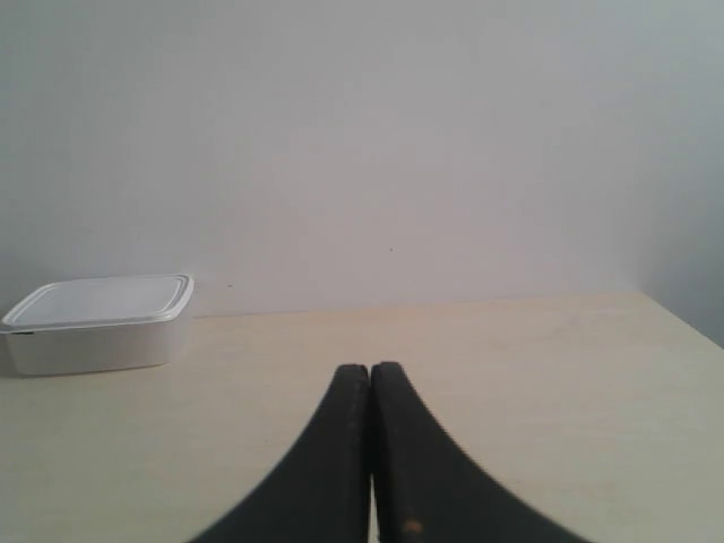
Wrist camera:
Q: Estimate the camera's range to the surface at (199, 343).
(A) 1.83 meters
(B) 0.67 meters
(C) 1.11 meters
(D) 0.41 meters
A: B
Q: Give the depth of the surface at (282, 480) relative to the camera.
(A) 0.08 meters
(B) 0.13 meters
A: A
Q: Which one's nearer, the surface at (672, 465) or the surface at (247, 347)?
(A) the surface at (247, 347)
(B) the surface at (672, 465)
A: B
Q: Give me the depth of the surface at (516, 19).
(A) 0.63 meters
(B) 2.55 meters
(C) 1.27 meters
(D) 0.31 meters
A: A
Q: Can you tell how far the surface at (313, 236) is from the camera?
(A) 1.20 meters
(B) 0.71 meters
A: B
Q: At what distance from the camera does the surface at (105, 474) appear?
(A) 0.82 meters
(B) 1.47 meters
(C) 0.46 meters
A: C
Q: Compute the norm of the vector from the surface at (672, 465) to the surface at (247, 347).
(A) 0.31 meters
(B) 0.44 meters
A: B
